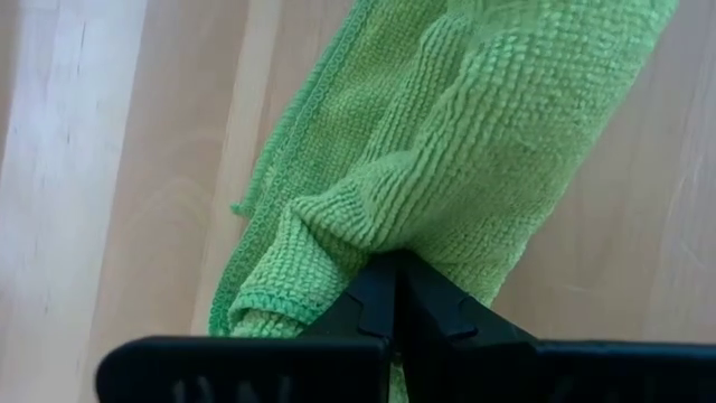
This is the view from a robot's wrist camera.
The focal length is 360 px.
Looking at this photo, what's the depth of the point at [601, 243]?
It's about 8.9 cm away.
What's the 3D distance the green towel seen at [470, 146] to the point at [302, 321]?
roughly 5.6 cm
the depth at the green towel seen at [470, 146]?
Close to 8.0 cm.
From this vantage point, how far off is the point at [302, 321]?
Roughly 8.6 cm from the viewpoint.
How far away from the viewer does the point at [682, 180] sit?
Looks like 8.5 cm.
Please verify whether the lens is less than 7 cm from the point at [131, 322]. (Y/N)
N.
